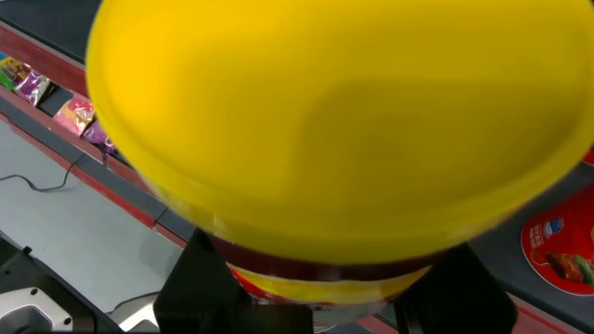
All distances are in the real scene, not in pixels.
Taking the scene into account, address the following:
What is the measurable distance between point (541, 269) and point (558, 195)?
8.9cm

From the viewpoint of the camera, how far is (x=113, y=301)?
1.12 m

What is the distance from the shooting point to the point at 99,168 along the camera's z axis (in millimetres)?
1248

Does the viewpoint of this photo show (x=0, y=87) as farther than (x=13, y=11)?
Yes

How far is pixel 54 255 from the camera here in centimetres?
119.0

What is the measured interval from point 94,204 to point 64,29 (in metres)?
1.02

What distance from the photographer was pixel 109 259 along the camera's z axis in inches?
46.04

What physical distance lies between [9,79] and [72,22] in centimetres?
70.6

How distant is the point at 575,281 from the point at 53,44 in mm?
560

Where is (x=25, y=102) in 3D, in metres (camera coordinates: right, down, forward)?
(-0.732, -0.173, 0.866)

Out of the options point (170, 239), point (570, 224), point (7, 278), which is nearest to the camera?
point (570, 224)

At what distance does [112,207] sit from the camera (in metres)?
1.24

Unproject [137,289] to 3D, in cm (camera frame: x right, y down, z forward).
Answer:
(-55.2, 42.4, 112.9)

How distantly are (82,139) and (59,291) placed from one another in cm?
55.2

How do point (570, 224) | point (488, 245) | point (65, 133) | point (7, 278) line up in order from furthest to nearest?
point (65, 133)
point (7, 278)
point (488, 245)
point (570, 224)

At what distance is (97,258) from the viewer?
1174mm

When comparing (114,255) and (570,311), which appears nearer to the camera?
(570,311)

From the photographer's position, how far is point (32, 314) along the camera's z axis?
374 mm

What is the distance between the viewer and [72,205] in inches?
49.39

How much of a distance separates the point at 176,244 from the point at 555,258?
1083 mm

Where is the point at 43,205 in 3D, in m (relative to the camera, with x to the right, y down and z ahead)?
(-0.996, 0.150, 1.267)

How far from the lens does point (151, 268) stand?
1.15 meters

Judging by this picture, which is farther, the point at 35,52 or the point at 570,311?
the point at 35,52
